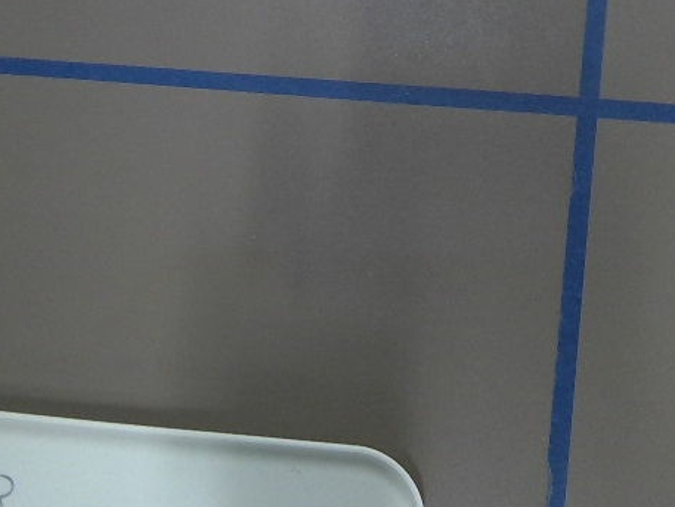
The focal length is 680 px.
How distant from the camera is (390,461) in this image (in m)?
0.345

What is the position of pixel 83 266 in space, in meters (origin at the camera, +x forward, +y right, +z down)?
(0.375, -0.141, 0.007)

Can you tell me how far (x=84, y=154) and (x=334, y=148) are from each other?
0.141m

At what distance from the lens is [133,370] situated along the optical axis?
14.49 inches

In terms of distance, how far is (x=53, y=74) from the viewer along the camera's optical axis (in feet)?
1.263

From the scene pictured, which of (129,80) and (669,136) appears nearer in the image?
(669,136)

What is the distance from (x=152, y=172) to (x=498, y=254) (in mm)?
193

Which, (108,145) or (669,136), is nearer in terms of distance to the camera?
(669,136)

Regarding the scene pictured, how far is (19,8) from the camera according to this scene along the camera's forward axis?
1.278 feet

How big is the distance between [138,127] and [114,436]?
17.0 cm

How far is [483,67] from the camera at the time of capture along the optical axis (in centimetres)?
36.4

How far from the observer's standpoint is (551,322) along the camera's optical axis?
351 mm

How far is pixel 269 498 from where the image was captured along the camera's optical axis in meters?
0.354

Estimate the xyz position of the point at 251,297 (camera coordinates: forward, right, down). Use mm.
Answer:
(366, -46, 24)

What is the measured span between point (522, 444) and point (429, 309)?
8.1 centimetres

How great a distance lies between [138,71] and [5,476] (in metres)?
0.235

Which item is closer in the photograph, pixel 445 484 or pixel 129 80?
pixel 445 484

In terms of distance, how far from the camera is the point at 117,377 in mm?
369

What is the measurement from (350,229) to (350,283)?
0.093 feet

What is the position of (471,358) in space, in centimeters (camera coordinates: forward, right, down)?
(35.3, 6.9, 5.4)

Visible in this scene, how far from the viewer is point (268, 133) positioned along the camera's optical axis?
37.2 centimetres
